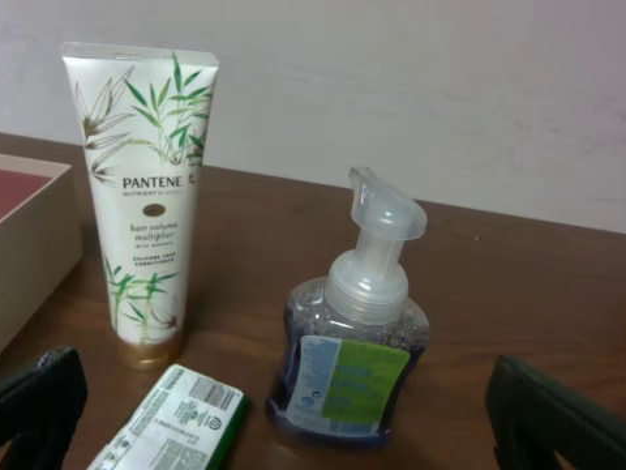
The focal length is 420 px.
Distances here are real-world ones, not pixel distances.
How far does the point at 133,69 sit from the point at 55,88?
0.455 m

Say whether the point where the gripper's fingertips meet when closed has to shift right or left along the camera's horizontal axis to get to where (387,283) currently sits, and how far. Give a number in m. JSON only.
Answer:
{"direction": "right", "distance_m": 0.044}

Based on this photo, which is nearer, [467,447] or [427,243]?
[467,447]

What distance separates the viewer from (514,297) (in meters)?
0.459

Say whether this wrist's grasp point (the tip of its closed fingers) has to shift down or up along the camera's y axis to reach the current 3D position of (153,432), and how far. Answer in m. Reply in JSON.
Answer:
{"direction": "down", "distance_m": 0.075}

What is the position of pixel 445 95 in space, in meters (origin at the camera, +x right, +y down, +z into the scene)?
(0.170, -0.180, 0.561)

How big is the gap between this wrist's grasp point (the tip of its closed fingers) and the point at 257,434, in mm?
197

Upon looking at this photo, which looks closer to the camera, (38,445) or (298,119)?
(38,445)

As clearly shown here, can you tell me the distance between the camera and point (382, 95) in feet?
1.840

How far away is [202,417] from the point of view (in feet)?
0.791

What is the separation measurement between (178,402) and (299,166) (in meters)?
0.419

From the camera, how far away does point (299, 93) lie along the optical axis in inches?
22.00

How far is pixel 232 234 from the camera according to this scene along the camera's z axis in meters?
0.466

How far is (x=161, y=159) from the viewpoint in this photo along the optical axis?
0.226 metres

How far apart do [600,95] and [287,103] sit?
39.6 centimetres

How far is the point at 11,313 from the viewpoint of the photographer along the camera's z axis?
11.05 inches

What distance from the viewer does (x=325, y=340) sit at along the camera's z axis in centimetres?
22.0

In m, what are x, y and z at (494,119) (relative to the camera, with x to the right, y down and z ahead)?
(0.238, -0.152, 0.575)

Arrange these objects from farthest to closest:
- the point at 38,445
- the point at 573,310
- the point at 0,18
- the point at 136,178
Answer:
the point at 0,18 → the point at 573,310 → the point at 136,178 → the point at 38,445

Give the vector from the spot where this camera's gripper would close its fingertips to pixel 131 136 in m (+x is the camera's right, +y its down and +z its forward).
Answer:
(-0.088, -0.086, 0.121)

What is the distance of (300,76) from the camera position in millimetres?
548

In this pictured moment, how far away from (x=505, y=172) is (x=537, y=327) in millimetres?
265

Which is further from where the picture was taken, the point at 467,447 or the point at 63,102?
the point at 63,102

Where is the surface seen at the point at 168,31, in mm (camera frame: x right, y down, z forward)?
(-183, -258, 521)

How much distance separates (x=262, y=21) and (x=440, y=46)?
221 mm

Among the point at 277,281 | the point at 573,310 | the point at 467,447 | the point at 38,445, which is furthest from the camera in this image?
the point at 573,310

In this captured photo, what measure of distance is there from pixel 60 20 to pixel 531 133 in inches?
24.94
